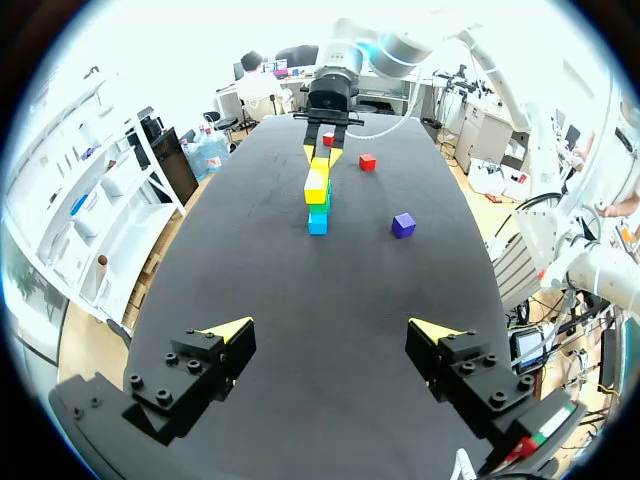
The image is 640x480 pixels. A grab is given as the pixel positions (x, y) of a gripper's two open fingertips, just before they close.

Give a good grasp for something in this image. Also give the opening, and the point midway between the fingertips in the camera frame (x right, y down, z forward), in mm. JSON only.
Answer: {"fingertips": [[303, 190], [334, 189]], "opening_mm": 54, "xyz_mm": [-20, -98, 367]}

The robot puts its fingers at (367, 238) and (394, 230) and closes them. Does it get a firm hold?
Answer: No

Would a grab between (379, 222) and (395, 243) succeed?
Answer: No

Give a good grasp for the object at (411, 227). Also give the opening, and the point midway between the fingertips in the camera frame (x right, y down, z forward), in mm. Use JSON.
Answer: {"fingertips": [[386, 229], [417, 228]], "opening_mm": 63, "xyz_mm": [134, -28, 371]}

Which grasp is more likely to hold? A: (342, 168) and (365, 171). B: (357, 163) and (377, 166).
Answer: B

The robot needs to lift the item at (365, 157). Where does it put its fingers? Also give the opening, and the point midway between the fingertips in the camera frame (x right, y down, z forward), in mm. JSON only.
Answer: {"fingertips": [[355, 164], [378, 166]], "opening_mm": 58, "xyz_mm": [94, -199, 500]}

